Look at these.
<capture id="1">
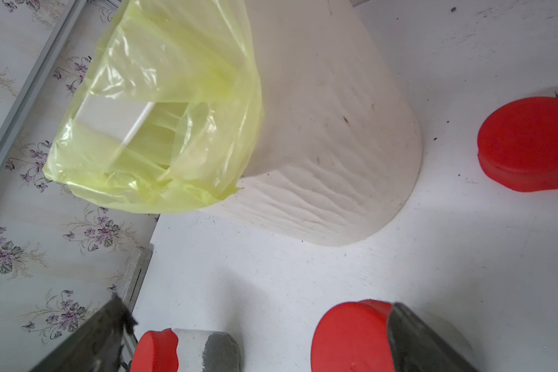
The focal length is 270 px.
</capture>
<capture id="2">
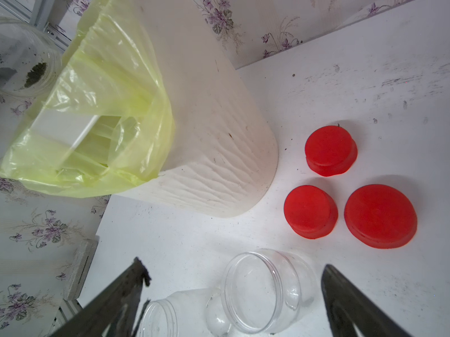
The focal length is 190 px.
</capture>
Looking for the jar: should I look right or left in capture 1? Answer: left
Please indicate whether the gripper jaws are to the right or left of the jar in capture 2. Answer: right
